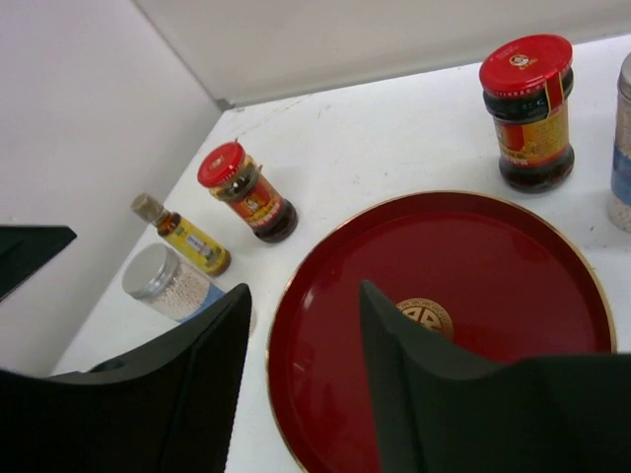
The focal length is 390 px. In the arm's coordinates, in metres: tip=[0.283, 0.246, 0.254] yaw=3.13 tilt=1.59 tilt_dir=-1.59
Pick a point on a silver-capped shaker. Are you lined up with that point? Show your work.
Silver-capped shaker: at (173, 284)
Spot straight below the gripper: (455, 432)
Error right in the picture ≈ -0.207 m
Error up in the picture ≈ 0.130 m
Picture right, in the arm's axes = (cos(yaw), sin(yaw)) = (cos(3.13), sin(3.13)) = (-1.000, 0.012)
Picture up, in the arm's axes = (-sin(yaw), cos(yaw)) = (-0.012, -1.000)
Move = error right × picture right + error up × picture up = -0.207 × (-1.000, 0.012) + 0.130 × (-0.012, -1.000) = (0.205, -0.132) m
New position = tip + move = (0.283, 0.246) + (0.205, -0.132) = (0.488, 0.114) m
Length of the move = √(0.205² + (-0.132)²) = 0.244 m
Lined up (within 0.02 m)? 0.244 ≥ 0.02, so no
